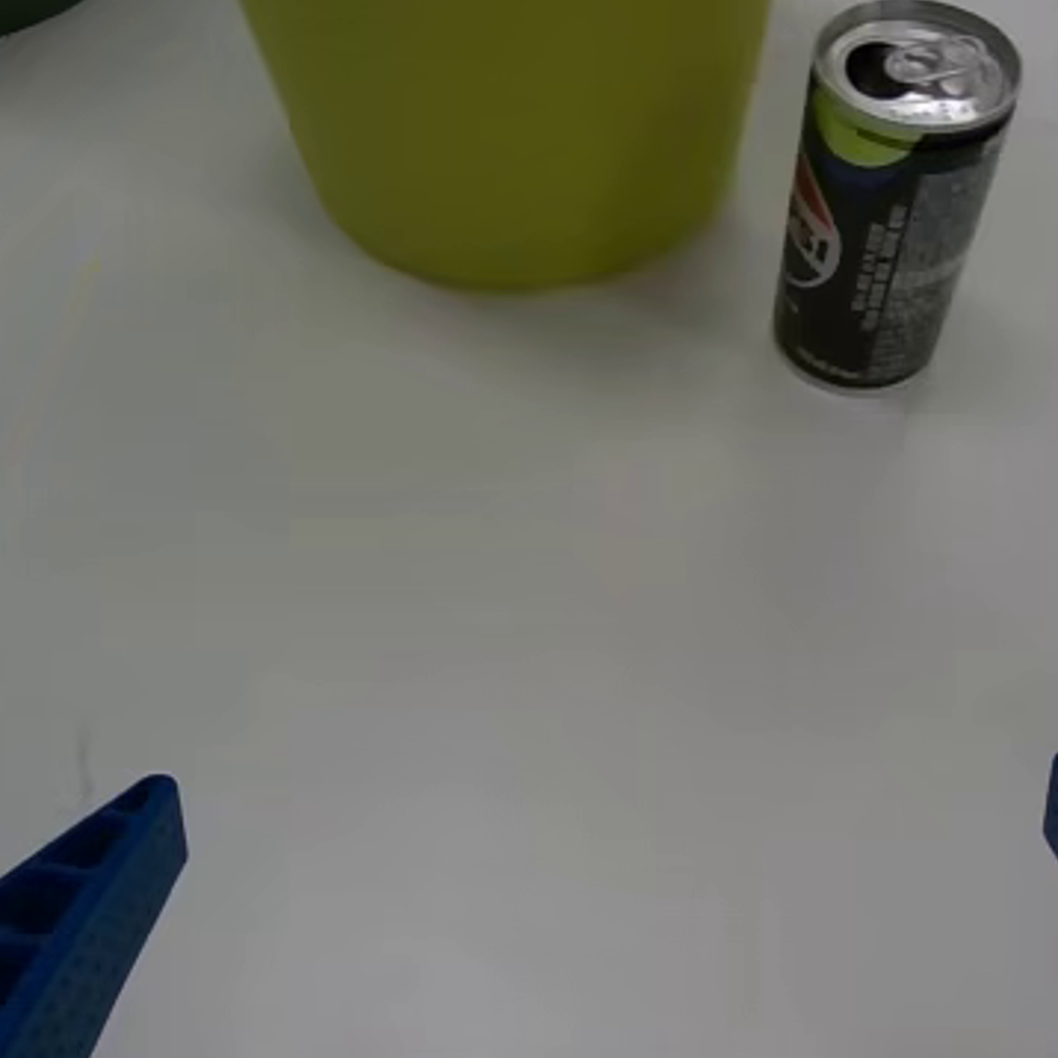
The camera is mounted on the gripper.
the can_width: 4.8 centimeters
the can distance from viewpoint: 27.8 centimeters
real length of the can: 10.9 centimeters
